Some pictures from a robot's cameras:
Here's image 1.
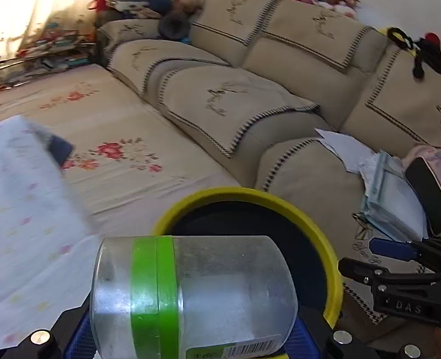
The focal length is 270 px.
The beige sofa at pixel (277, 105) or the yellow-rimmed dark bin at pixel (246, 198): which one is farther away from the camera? The beige sofa is more distant.
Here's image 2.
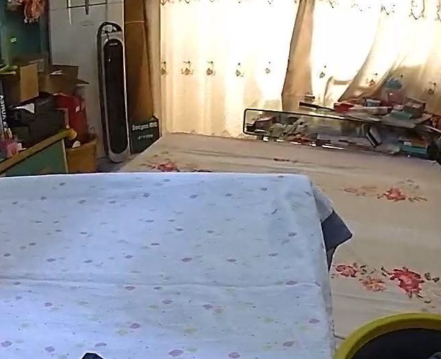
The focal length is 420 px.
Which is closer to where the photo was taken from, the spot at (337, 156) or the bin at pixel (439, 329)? The bin at pixel (439, 329) is closest.
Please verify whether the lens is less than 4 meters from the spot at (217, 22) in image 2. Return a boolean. True
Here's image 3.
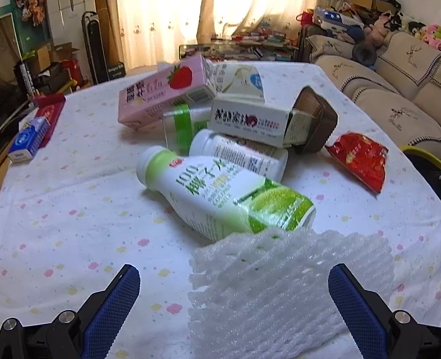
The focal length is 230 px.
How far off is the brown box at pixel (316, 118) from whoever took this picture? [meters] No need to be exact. 0.23 meters or so.
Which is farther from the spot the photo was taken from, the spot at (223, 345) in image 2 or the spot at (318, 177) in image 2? The spot at (318, 177) in image 2, I'd say.
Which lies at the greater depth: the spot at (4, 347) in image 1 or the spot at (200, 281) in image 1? The spot at (4, 347) in image 1 is farther.
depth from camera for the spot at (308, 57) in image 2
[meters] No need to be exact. It's 2.88 meters away.
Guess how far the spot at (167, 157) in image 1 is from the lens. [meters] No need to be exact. Its depth is about 1.17 meters.
